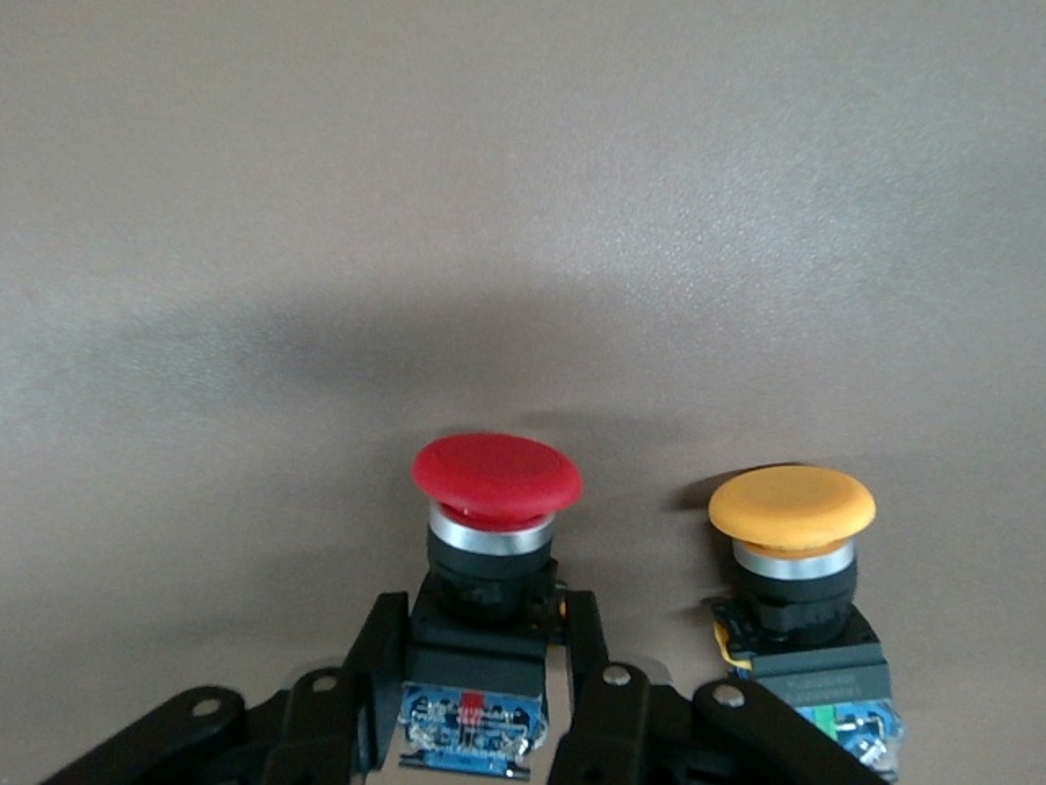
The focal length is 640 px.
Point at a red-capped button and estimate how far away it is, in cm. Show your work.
Location: (502, 481)
Edge pixels: (415, 482), (581, 482)
Size in pixels = 581 - 415 = 166 px
Physical size: about 3.7 cm
Distance = focal length * physical size / size in pixels = 640 * 3.7 / 166 = 14.3 cm
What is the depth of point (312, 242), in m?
0.174
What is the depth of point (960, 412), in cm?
16.9
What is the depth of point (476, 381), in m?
0.177
